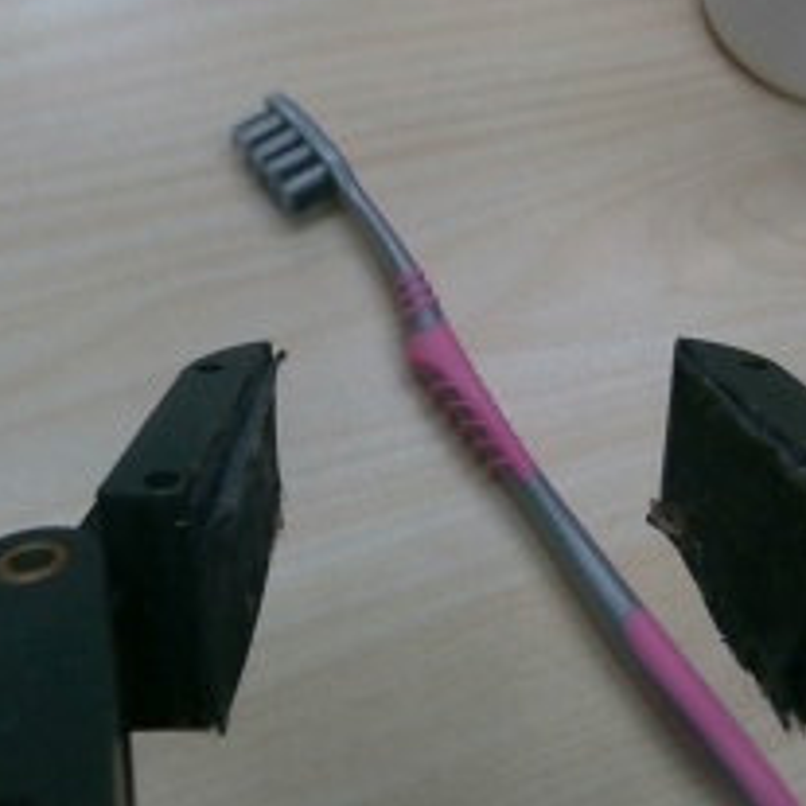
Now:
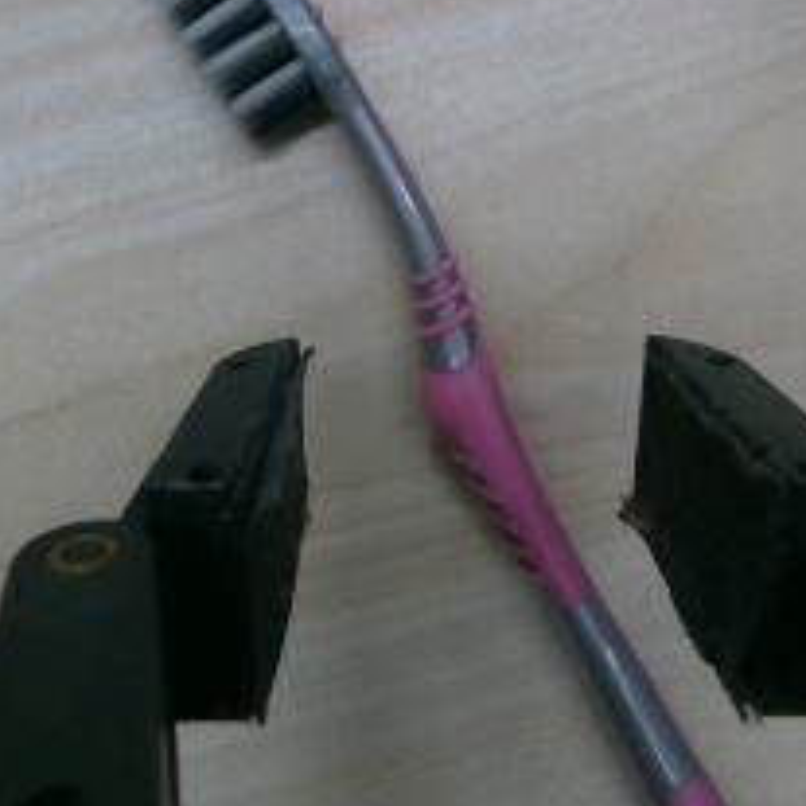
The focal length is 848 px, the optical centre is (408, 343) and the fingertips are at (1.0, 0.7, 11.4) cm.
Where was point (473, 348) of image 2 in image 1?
[438, 321]
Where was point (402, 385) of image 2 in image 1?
[389, 362]
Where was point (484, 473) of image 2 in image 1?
[454, 399]
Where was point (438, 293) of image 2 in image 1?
[412, 289]
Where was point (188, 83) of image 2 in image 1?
[250, 193]
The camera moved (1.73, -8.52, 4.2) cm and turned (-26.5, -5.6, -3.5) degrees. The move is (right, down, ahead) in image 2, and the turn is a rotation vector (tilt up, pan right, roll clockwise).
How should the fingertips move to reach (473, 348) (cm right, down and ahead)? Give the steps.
In image 1: (438, 321)
Lens distortion: small
Without the rotation = (438, 321) rotated by (26.5, 5.6, 3.5) degrees = (547, -105)
Shift in y = -105 - 348 = -453 px
Pixels from centre = -105 - 343 = -448 px
Depth = (focal length * move down - pixels from centre * move ahead) / shift = (848 * (-8.52) - (-448) * 4.2) / (-453) = (-7224.96 - (-1881.6)) / (-453) = -5343.36 / (-453) = 11.8 cm
Right of the camera = (x - centre x) * depth / focal length = (473 - 408) * 11.8 / 848 = 0.9 cm
Down from the camera = (y - centre y) * depth / focal length = (348 - 343) * 11.8 / 848 = 0.1 cm
From the fingertips = (right, down, depth) - fingertips = (0.9, 0.1, 11.8) - (1.0, 0.7, 11.4) = (-0.1, -0.6, 0.4) cm
Between the fingers? maybe
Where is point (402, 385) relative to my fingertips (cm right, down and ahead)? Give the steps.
In image 1: (389, 362)
Lens distortion: small
Without the rotation = (389, 362) rotated by (26.5, 5.6, 3.5) degrees = (488, -56)
Shift in y = -56 - 385 = -441 px
Pixels from centre = -56 - 343 = -399 px
Depth = (focal length * move down - pixels from centre * move ahead) / shift = (848 * (-8.52) - (-399) * 4.2) / (-441) = (-7224.96 - (-1675.8)) / (-441) = -5549.16 / (-441) = 12.6 cm
Right of the camera = (x - centre x) * depth / focal length = (402 - 408) * 12.6 / 848 = -0.1 cm
Down from the camera = (y - centre y) * depth / focal length = (385 - 343) * 12.6 / 848 = 0.6 cm
From the fingertips = (right, down, depth) - fingertips = (-0.1, 0.6, 12.6) - (1.0, 0.7, 11.4) = (-1.1, -0.1, 1.2) cm
Between the fingers? maybe
